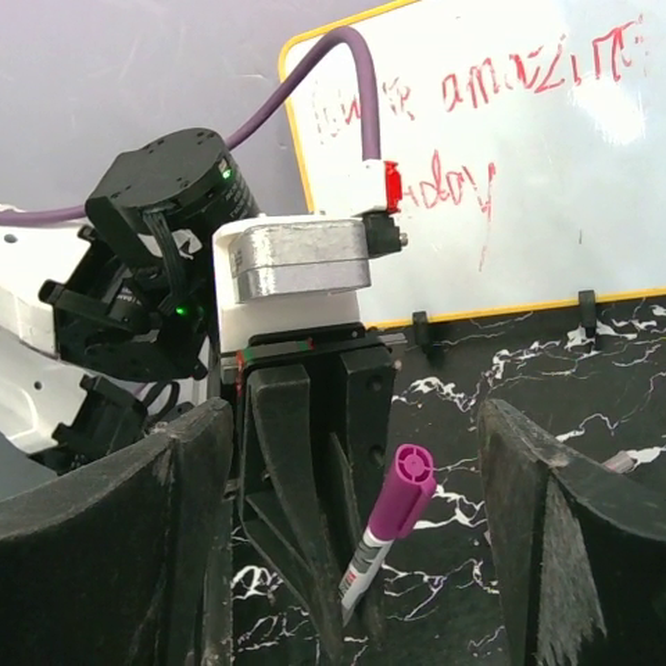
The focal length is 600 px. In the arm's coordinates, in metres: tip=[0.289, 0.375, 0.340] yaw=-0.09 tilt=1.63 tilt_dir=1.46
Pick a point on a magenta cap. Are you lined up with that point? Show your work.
Magenta cap: pixel (410, 484)
Going straight down, the gripper lands at: (396, 475)
Offset right in the image ≈ 0.004 m
Offset up in the image ≈ -0.004 m
Image right, in the arm's axes = (cos(yaw), sin(yaw)) = (cos(-0.09), sin(-0.09)) = (0.996, -0.090)
Image up, in the arm's axes = (-sin(yaw), cos(yaw)) = (0.090, 0.996)
Move = offset right × image right + offset up × image up = 0.004 × (0.996, -0.090) + (-0.004) × (0.090, 0.996) = (0.004, -0.004) m
Target = tip + move = (0.289, 0.375) + (0.004, -0.004) = (0.293, 0.371) m
Length of the move = √(0.004² + (-0.004)²) = 0.006 m
Lined up (within 0.02 m)? 0.006 < 0.02, so yes
